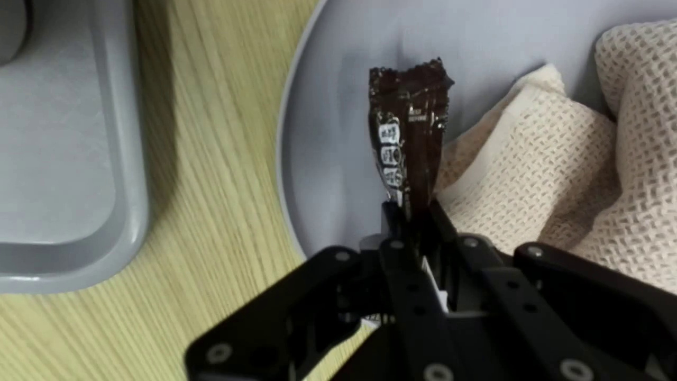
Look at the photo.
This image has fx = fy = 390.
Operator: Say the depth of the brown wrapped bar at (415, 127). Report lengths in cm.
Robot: 13.8 cm
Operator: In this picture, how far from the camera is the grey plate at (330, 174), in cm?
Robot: 19.1 cm
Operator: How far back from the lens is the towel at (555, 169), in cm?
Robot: 18.3 cm
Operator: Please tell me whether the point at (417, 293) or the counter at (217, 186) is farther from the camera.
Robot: the counter at (217, 186)
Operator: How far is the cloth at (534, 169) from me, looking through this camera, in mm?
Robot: 182 mm
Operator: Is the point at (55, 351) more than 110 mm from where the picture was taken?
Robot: yes
